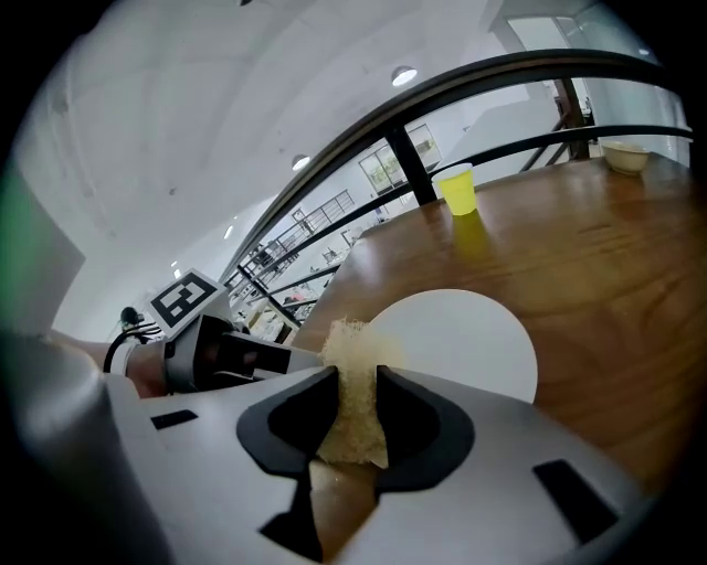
Input: Is a tan sponge visible? Return a boolean.
Output: True
